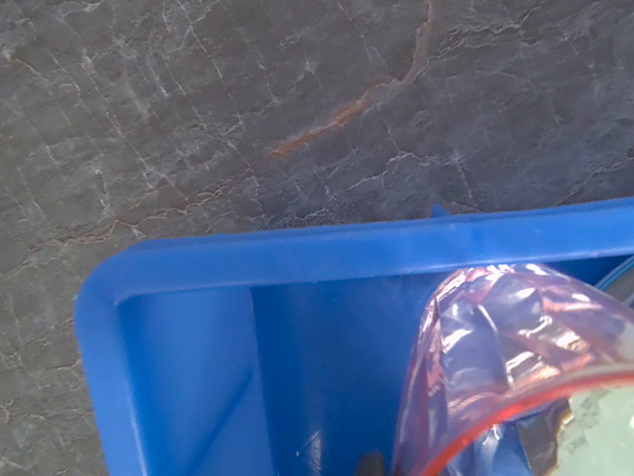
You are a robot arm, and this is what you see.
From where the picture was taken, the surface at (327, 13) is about 0.19 metres away.
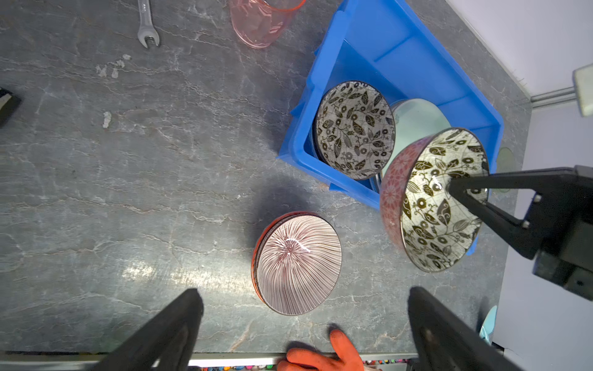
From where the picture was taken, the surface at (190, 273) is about 0.26 metres away.
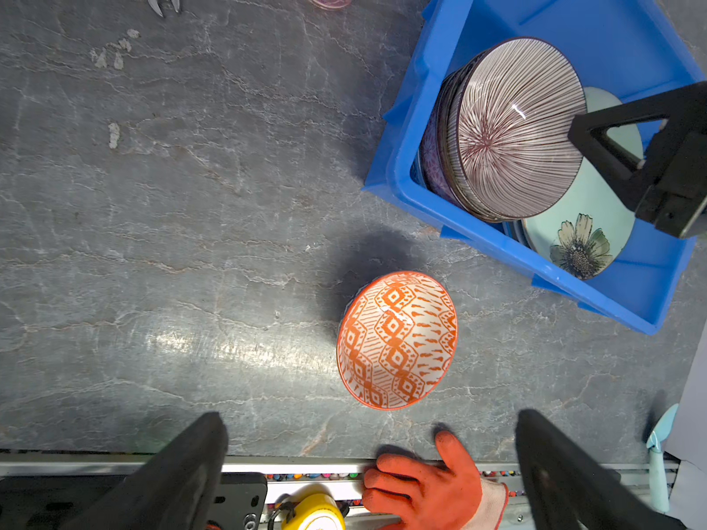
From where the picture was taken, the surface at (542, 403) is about 0.42 metres away.
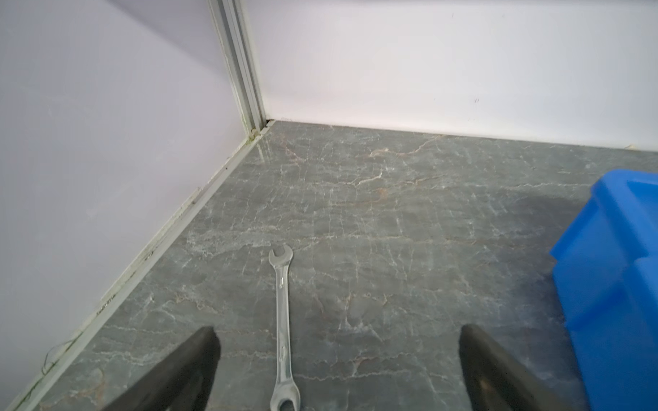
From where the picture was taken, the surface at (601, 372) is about 0.15 metres away.
